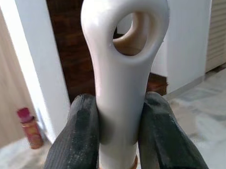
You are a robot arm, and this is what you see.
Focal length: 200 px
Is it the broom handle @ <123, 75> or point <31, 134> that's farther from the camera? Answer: Point <31, 134> is further away.
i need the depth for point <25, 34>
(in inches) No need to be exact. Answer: Estimated at 33 in.
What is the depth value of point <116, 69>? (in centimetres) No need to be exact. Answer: The depth is 7 cm.
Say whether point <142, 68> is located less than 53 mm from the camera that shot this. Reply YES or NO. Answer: NO
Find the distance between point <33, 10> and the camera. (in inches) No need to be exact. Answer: Point <33, 10> sits about 34 in away.
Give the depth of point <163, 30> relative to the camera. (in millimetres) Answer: The camera is 74 mm from point <163, 30>.
